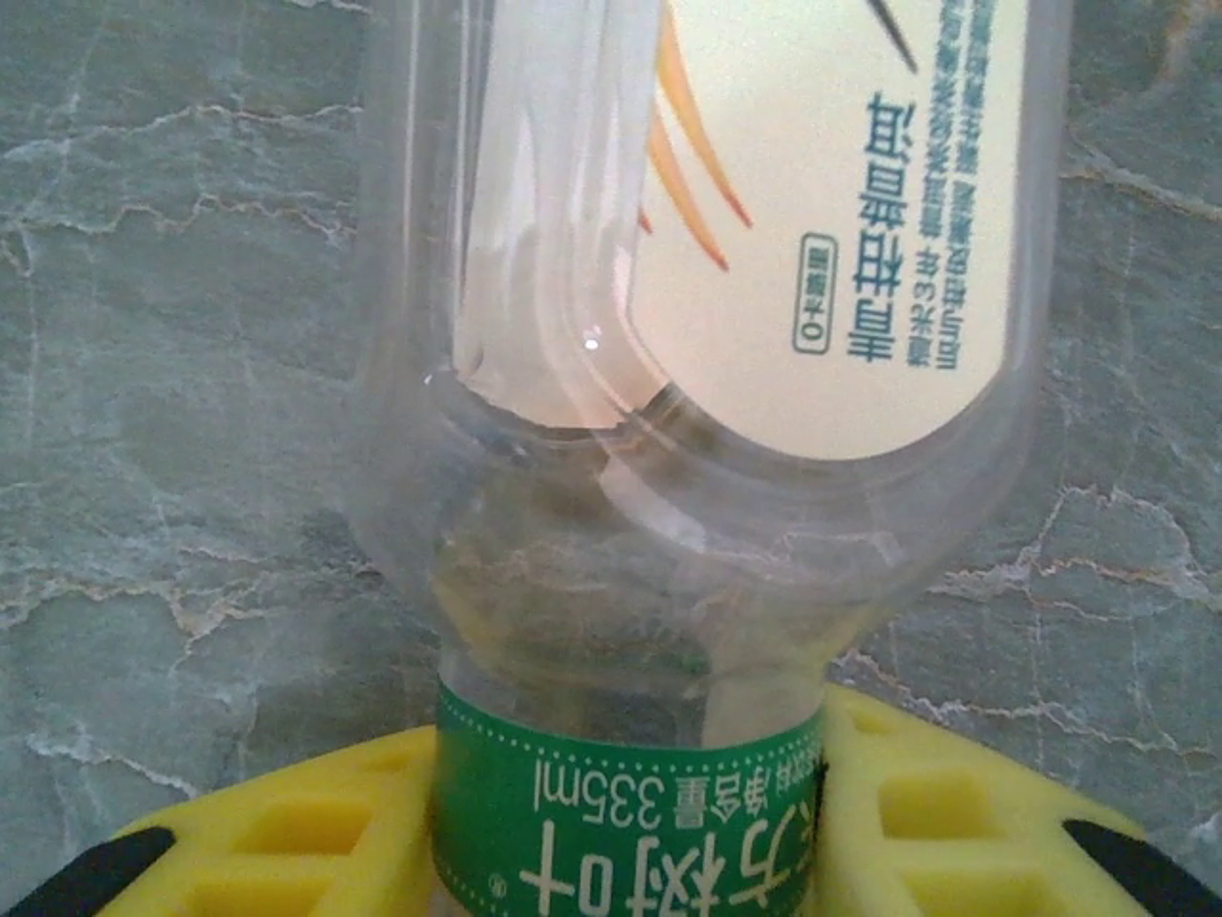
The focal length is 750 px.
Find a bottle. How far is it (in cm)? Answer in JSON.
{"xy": [707, 266], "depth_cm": 5.1}
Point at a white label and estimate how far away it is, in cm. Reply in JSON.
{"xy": [821, 295], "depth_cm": 5.2}
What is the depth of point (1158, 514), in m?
0.130
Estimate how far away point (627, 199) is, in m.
0.052
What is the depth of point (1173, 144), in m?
0.140
